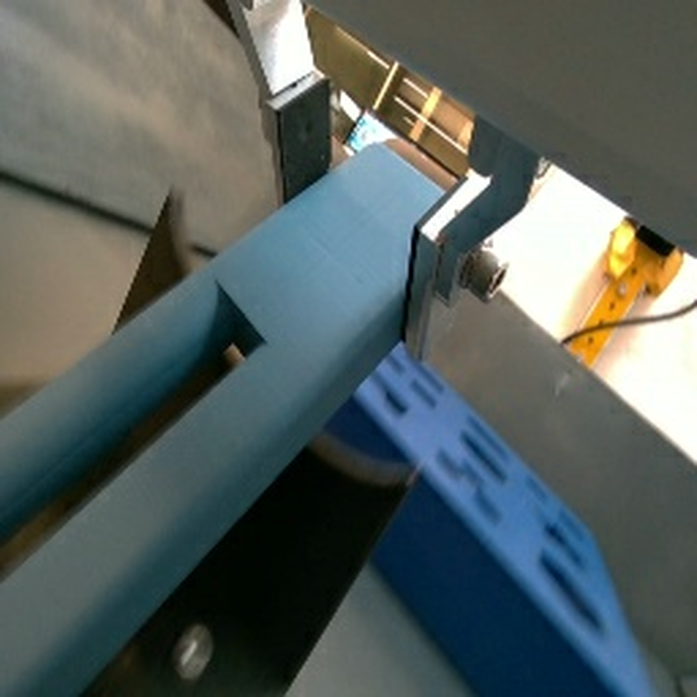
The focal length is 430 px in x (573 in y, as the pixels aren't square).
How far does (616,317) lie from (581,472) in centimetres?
16.1

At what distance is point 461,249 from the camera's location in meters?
0.105

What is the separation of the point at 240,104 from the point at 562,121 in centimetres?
46.9

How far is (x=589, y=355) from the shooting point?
0.534 metres

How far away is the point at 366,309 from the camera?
0.111m

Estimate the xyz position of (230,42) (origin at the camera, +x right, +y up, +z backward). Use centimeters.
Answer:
(-12.3, 25.6, -46.9)

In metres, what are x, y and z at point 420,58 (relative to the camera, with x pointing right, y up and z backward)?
(0.015, 0.040, -0.079)

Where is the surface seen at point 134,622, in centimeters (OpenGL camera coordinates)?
(-4.2, -4.2, -8.7)

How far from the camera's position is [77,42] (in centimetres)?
30.0

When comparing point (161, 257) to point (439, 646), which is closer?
point (161, 257)

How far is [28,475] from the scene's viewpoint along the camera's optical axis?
9.4cm

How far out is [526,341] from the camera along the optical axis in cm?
51.6

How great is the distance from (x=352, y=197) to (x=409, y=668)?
6.15 inches

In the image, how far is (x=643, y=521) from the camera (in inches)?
17.73

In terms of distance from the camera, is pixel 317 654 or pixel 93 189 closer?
pixel 317 654

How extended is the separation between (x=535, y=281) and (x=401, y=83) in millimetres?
3696

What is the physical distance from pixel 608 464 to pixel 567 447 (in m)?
0.042

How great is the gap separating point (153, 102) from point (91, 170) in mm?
87

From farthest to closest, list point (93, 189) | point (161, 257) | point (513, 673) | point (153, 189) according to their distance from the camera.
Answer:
point (153, 189) > point (93, 189) > point (513, 673) > point (161, 257)

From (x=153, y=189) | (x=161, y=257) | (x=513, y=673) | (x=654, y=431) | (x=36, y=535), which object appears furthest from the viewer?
(x=654, y=431)

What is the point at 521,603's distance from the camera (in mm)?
195

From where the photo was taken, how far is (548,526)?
0.995 ft

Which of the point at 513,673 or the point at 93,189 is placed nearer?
the point at 513,673
